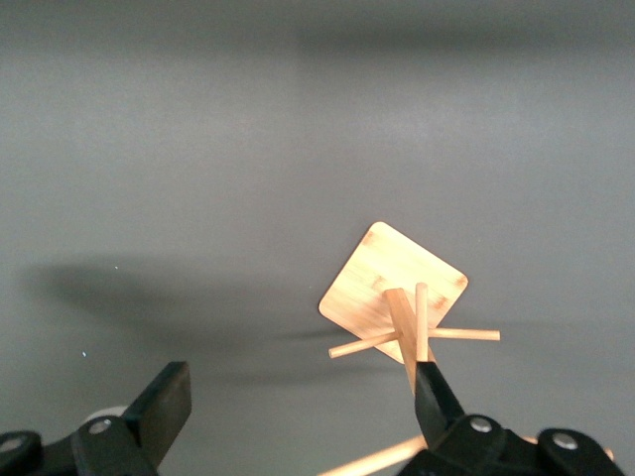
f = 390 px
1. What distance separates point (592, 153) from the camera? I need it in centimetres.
The depth is 51.8 centimetres.
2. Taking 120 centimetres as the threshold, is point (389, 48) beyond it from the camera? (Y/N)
N
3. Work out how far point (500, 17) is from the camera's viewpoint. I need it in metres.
It's about 0.498 metres away.
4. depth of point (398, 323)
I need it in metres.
Estimated at 0.435 metres.
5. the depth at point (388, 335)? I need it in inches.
I'd estimate 16.8 inches.
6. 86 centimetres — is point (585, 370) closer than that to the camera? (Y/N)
Y
